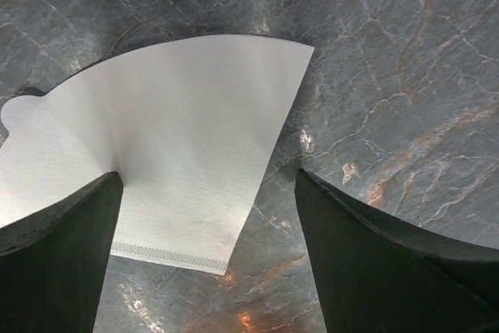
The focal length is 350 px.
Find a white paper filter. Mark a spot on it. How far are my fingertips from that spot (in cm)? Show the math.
Where the fingertips would meet: at (206, 180), depth ≈ 14.9 cm
White paper filter: at (168, 116), depth ≈ 13.8 cm
Ahead = object depth - fingertip depth = 13.8 - 14.9 = -1.1 cm
Right of the fingertips ≈ -1.5 cm
Down from the fingertips ≈ -2.6 cm
Distance = √(ahead² + right² + down²) = √((-1.1)² + (-1.5)² + (-2.6)²) = 3.2 cm
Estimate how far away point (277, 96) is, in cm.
13.6
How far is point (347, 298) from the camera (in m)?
0.094
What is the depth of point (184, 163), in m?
0.149
